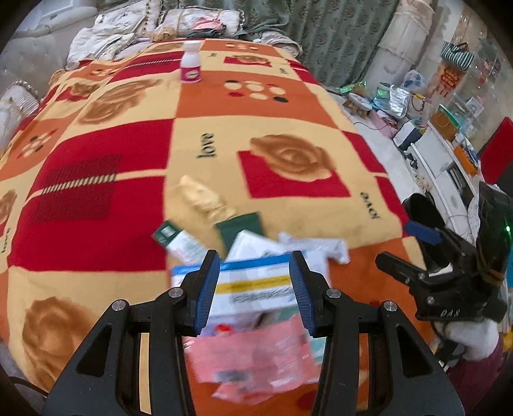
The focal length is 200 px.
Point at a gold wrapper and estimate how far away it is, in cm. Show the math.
Position in the image: (201, 198)
Edges: (196, 210), (213, 190)
Size in pixels = √((213 − 196)² + (210 − 190)²) = 26 px
Physical size ≈ 3.0 cm
Depth = focal length × physical size / size in pixels = 200 × 3.0 / 26 = 23.1 cm
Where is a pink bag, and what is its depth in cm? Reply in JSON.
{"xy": [253, 355], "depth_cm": 11.8}
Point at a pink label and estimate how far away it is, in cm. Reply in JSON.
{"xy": [190, 74], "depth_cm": 36.4}
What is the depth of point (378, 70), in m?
1.490
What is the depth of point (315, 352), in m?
0.135
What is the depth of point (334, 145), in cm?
34.2
